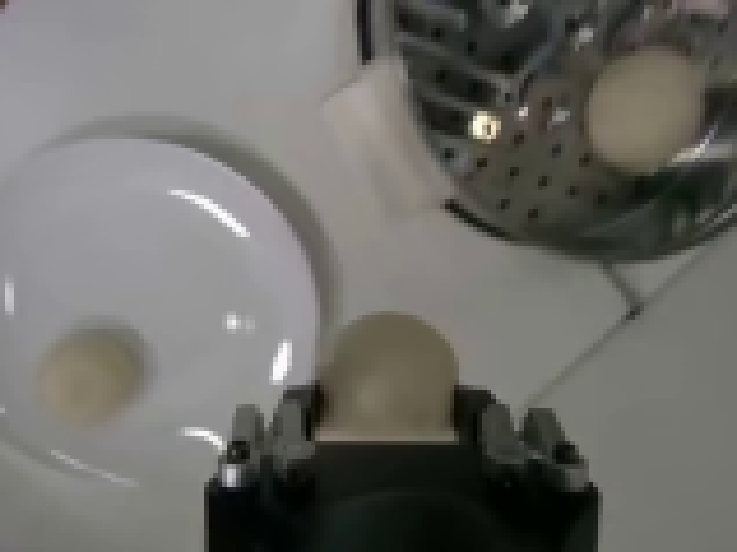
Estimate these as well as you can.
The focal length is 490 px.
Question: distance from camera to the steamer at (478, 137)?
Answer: 333mm

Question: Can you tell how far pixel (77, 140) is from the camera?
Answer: 410mm

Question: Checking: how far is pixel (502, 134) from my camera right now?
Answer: 335mm

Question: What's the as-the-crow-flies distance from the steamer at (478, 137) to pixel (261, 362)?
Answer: 292mm

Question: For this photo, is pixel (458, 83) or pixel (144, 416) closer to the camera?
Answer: pixel (458, 83)

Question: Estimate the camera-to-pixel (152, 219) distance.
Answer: 430mm

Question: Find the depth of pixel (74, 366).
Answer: 427mm

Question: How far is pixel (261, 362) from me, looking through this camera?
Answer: 481mm

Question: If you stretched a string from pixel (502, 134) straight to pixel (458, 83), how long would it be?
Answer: 45mm

